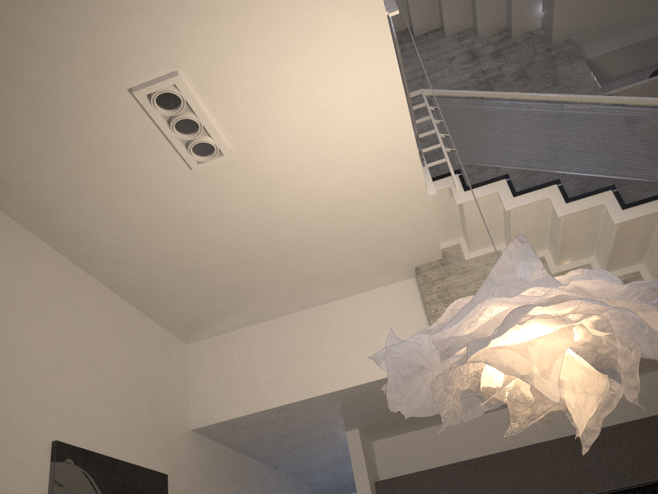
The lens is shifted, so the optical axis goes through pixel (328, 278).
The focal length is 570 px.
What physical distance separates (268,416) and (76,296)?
1.95 m

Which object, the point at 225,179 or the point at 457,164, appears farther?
the point at 457,164

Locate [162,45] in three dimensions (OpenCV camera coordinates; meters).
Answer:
(-0.78, -1.10, 2.68)

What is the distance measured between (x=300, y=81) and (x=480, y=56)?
3.42 metres

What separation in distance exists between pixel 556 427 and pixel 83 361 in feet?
15.1

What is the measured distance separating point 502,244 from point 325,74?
7.79 feet

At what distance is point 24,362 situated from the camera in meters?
3.25

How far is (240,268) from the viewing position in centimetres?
441

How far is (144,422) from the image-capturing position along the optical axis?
4272 millimetres

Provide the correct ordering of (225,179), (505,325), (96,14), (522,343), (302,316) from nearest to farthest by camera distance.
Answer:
1. (505,325)
2. (522,343)
3. (96,14)
4. (225,179)
5. (302,316)

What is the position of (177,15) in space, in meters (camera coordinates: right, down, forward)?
(-0.68, -1.18, 2.57)

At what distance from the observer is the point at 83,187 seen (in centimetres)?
338

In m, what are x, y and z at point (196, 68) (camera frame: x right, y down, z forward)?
(-0.65, -1.04, 2.82)

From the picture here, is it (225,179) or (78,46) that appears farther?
(225,179)

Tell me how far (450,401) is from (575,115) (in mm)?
2948

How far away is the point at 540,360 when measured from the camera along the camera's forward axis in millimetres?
1688

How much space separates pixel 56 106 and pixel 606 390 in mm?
2769

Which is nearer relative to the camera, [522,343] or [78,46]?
[522,343]

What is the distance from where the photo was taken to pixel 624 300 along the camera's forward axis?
5.16 ft

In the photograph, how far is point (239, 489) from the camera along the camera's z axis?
5550 millimetres

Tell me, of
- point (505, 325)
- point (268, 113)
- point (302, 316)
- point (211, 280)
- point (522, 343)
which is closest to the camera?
point (505, 325)

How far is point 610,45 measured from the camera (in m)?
5.56

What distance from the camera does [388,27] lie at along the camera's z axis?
2.81 meters
